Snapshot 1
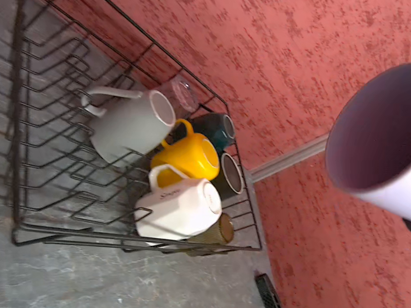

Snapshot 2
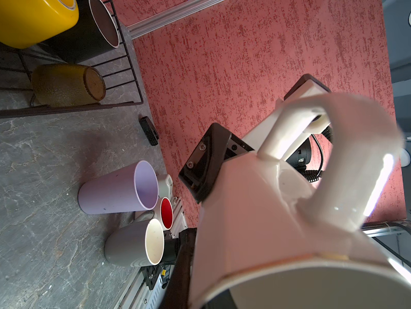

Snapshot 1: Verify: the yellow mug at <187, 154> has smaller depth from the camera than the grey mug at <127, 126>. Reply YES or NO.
NO.
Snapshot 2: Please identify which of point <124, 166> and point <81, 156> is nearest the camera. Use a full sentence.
When point <124, 166> and point <81, 156> are compared by distance to the camera, the closer is point <81, 156>.
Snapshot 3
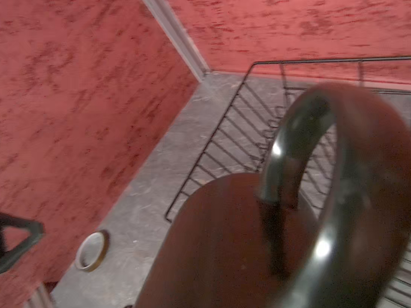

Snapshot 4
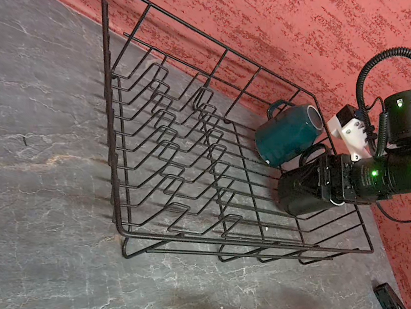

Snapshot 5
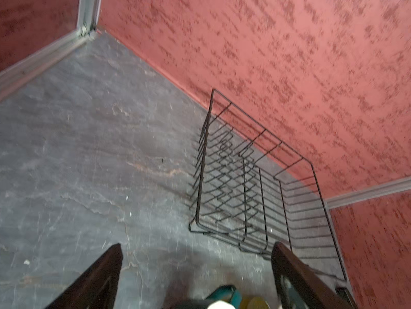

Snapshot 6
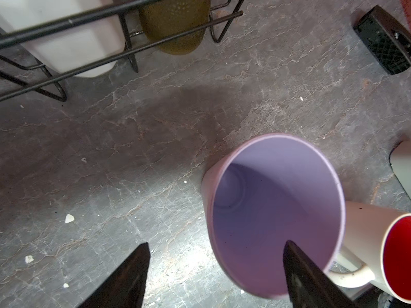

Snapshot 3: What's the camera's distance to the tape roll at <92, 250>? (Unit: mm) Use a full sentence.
The tape roll at <92, 250> lies at roughly 657 mm from the camera.
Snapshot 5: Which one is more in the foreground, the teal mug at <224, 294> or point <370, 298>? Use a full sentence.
Of the two, the teal mug at <224, 294> and point <370, 298>, the one nearest the camera is the teal mug at <224, 294>.
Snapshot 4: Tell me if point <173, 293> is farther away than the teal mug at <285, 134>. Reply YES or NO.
NO.
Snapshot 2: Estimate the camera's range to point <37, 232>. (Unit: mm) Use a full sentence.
Judging by eye, point <37, 232> is 238 mm from the camera.
